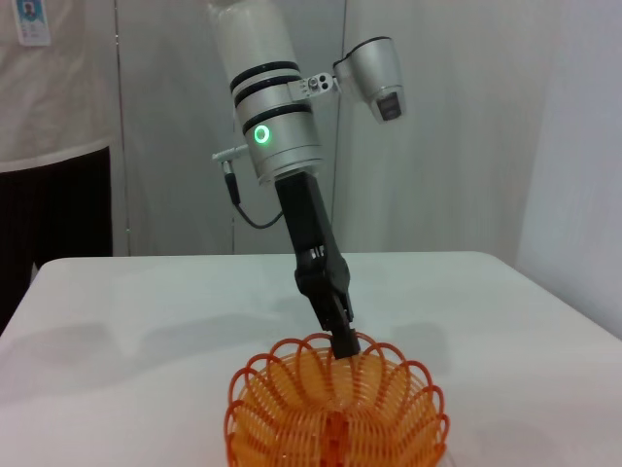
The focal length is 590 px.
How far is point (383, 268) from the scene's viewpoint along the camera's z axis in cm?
76.9

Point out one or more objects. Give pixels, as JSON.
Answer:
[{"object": "basket", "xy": [334, 413]}]

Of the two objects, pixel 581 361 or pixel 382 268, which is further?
pixel 382 268

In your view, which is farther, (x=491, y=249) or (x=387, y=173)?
(x=387, y=173)

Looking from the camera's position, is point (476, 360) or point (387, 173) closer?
point (476, 360)

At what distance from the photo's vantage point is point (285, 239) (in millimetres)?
1837

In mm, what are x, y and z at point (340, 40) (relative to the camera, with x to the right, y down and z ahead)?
(63, -536, 1629)

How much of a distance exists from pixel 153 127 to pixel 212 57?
0.836 ft

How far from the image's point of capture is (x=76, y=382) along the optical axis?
47.3 centimetres

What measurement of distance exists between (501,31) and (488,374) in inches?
22.19

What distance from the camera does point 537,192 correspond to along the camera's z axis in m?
0.800

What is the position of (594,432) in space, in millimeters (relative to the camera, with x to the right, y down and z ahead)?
(217, 155, 467)

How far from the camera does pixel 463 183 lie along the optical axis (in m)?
1.003

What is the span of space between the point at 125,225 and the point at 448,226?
104.3 cm

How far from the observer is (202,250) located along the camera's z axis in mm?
1811

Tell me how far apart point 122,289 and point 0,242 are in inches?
25.42

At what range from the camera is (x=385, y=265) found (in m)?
0.781

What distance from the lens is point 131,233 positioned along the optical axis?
1748mm
